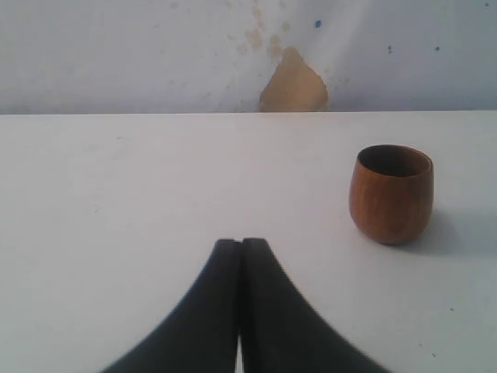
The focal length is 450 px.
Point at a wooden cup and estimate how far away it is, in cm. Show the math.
Pixel: (390, 194)
Endpoints: (386, 244), (396, 146)
Span in the image = sqrt((396 - 386)^2 + (244 - 146)^2) = 99 px
Actual span ≈ 9.2 cm
Distance from the camera = focal length * actual span / span in the image = 450 * 9.2 / 99 = 41.8 cm
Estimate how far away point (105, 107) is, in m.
0.746
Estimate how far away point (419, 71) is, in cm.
66.5
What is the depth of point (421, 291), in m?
0.369
